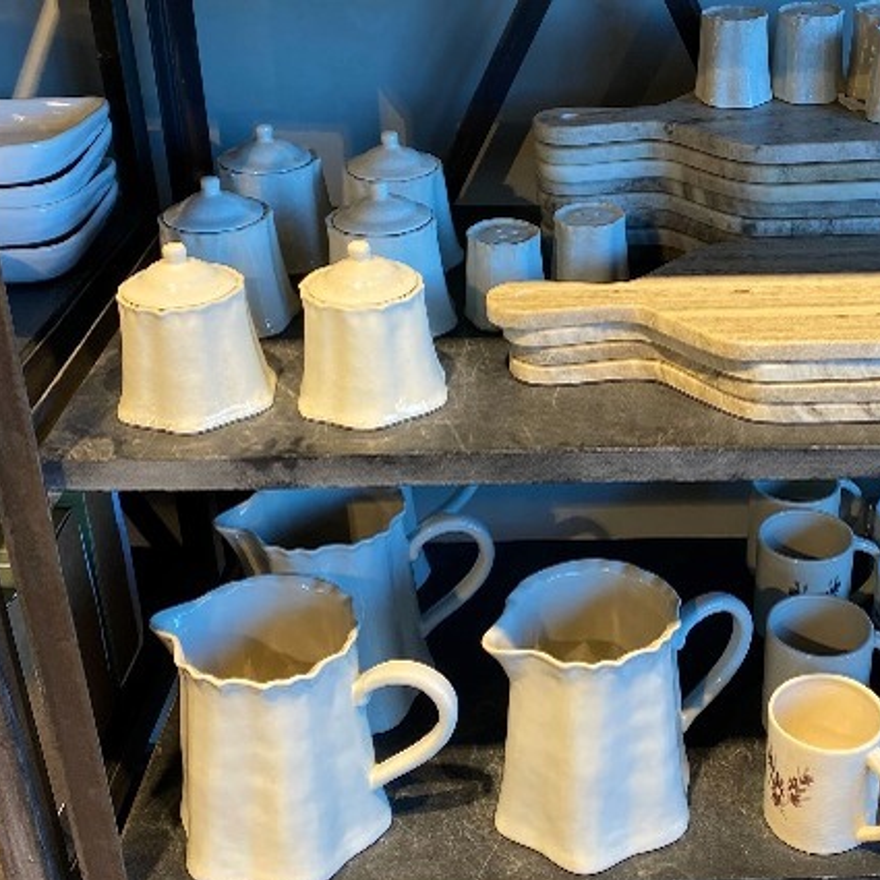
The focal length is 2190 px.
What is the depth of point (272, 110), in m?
1.70
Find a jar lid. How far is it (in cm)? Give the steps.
Position in the image: (179, 282)
Edge pixels: (121, 288), (241, 276)
Apparent size = √((241 − 121)² + (288 − 276)²) = 121 px
True size ≈ 7.5 cm
Depth = focal length × true size ÷ apparent size = 2190 × 7.5 ÷ 121 = 135.7 cm
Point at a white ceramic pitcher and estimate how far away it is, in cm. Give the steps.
Position in the image: (599, 711)
Edge pixels: (578, 868), (620, 566)
Apparent size = √((620 − 578)² + (868 − 566)²) = 305 px
True size ≈ 20.8 cm
Depth = focal length × true size ÷ apparent size = 2190 × 20.8 ÷ 305 = 149.4 cm
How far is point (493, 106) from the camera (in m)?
1.69
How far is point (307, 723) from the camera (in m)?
1.44
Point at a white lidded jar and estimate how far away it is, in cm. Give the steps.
Position in the image: (367, 344)
Edge pixels: (355, 241), (377, 427)
Apparent size = √((377 − 355)² + (427 − 241)²) = 187 px
True size ≈ 11.8 cm
Depth = focal length × true size ÷ apparent size = 2190 × 11.8 ÷ 187 = 138.2 cm
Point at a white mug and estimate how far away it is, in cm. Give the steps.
Position in the image: (829, 767)
Edge pixels: (814, 673), (841, 852)
Apparent size = √((841 − 814)² + (852 − 673)²) = 181 px
True size ≈ 12.4 cm
Depth = focal length × true size ÷ apparent size = 2190 × 12.4 ÷ 181 = 150.0 cm
